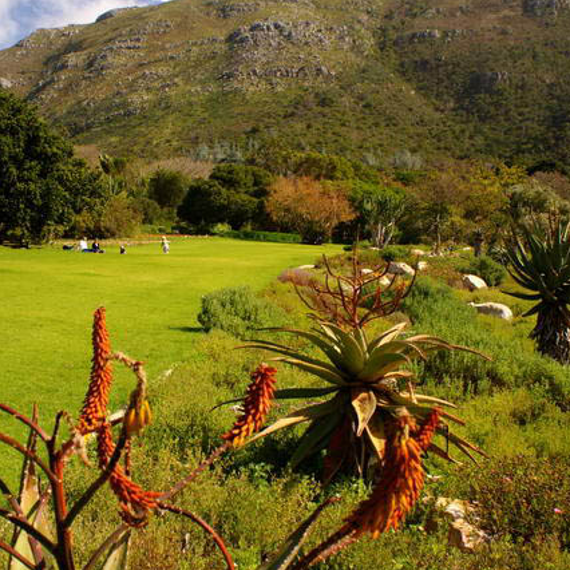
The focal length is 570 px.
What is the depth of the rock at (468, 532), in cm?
462.7
